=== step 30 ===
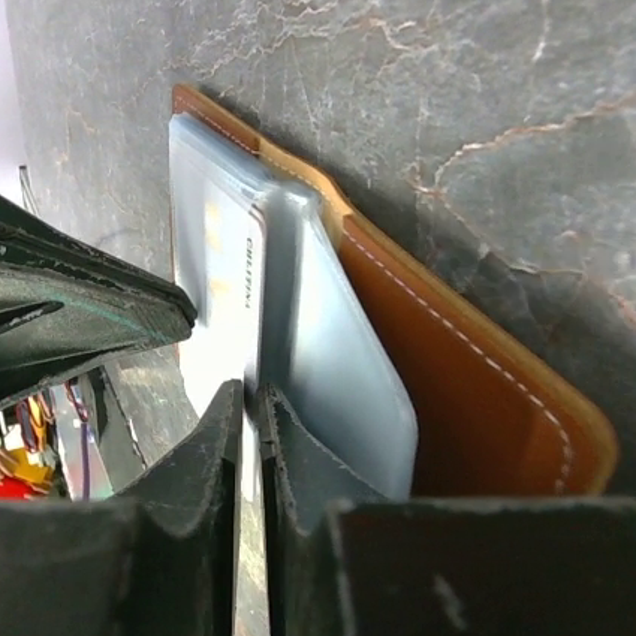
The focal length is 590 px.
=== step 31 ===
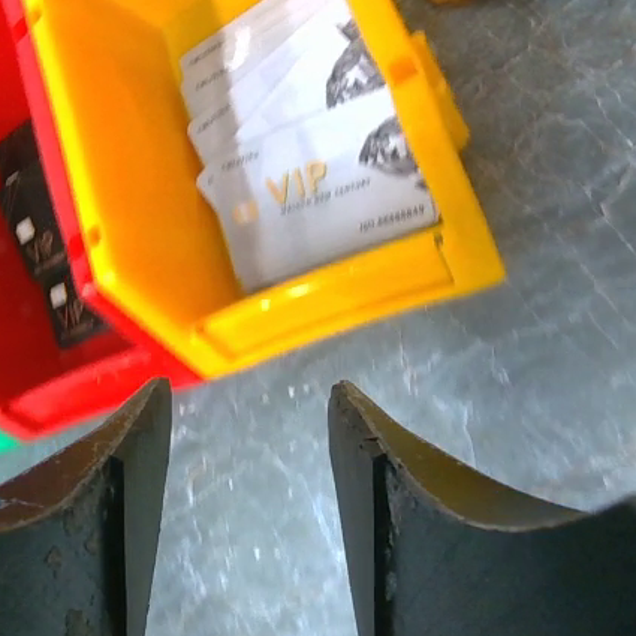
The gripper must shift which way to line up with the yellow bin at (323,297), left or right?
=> Right.
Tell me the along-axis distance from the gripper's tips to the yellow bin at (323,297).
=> 54 mm.
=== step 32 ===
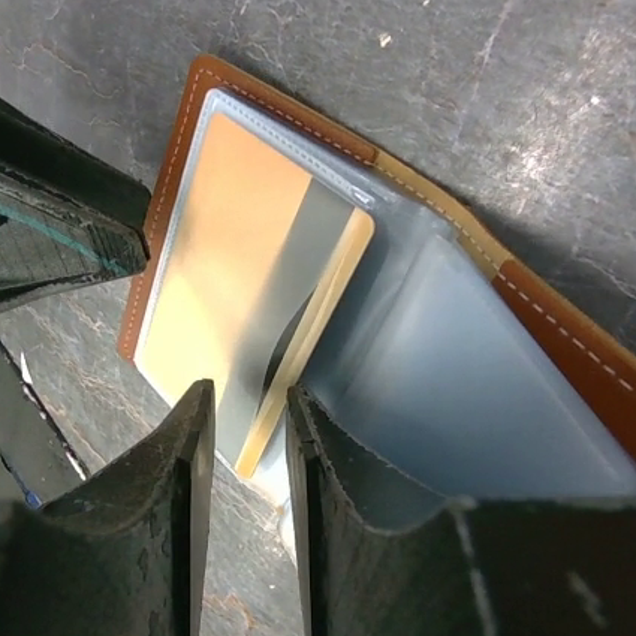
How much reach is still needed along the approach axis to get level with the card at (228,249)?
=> 29 mm.
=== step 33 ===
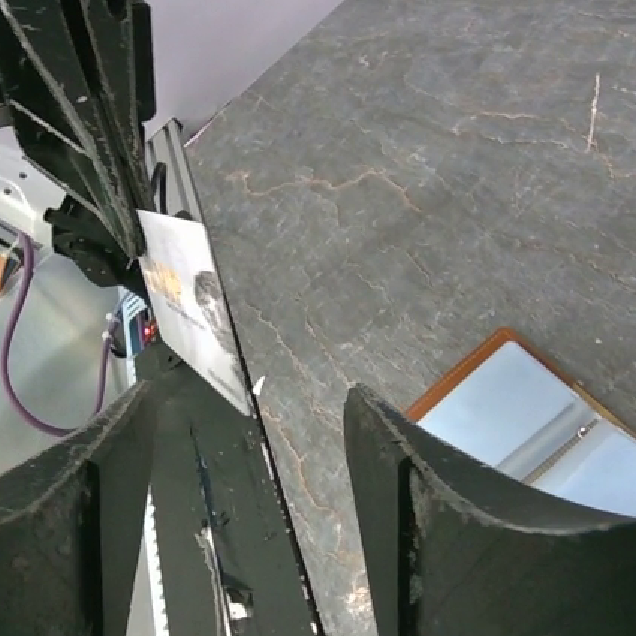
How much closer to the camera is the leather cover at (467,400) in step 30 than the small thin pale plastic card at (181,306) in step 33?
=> 90 mm.
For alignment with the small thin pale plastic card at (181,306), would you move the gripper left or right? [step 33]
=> Left.
